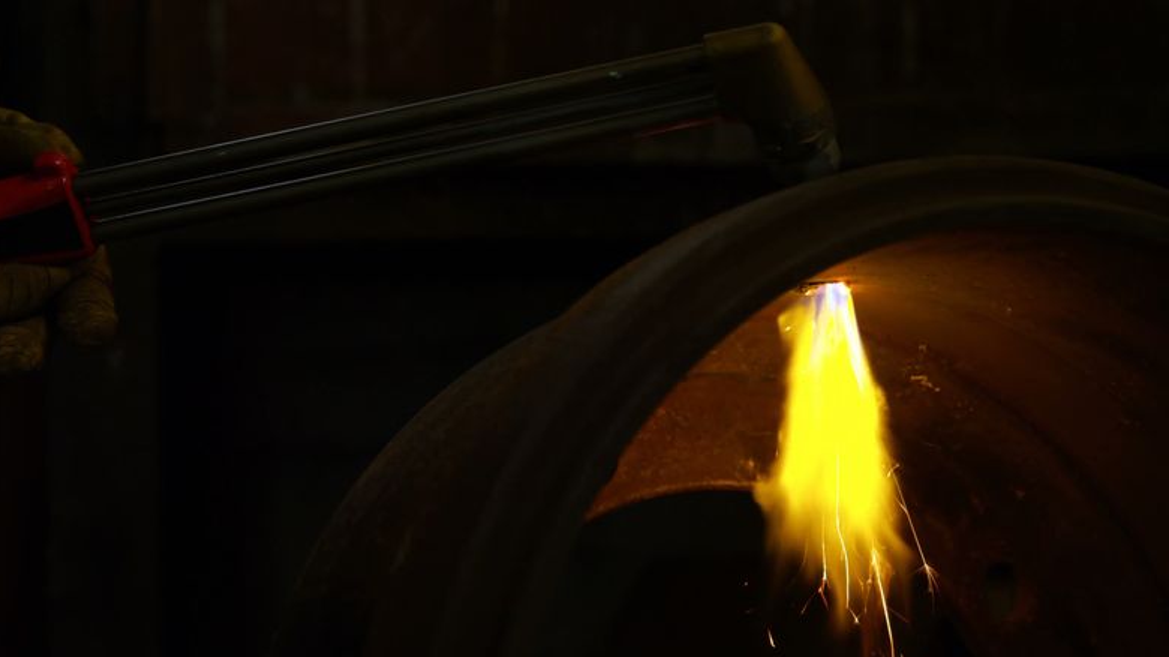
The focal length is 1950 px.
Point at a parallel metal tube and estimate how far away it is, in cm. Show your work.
Pixel: (396, 144)
Edge pixels: (86, 207), (712, 87)
Size in pixels = √((712 - 86)² + (207 - 87)²) = 637 px
Physical size ≈ 25.8 cm
Depth = focal length · physical size / size in pixels = 1950 · 25.8 / 637 = 79.0 cm
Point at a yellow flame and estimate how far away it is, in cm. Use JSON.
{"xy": [835, 462], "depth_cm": 86.4}
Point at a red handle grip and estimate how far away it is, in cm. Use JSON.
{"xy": [11, 216], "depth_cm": 80.7}
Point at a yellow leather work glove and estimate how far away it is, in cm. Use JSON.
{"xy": [6, 342], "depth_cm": 81.1}
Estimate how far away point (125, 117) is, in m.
1.153
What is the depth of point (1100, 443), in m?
0.848
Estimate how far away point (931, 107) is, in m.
1.152
